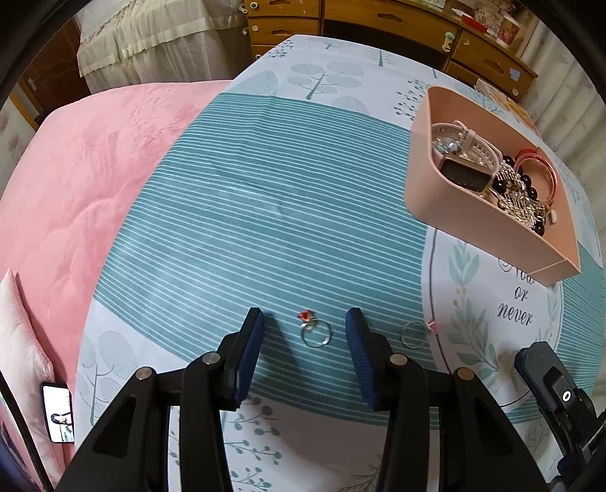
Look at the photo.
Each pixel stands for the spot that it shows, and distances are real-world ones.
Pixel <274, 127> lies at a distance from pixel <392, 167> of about 10.1 centimetres.
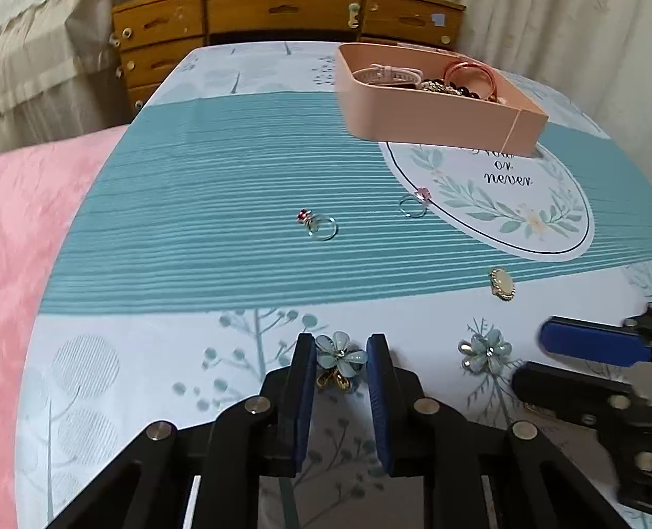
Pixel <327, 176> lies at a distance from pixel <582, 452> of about 22.4 centimetres.
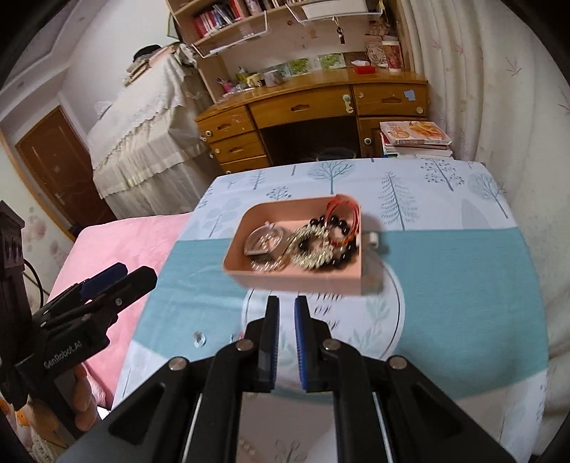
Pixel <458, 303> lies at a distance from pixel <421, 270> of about 6.7 centimetres.
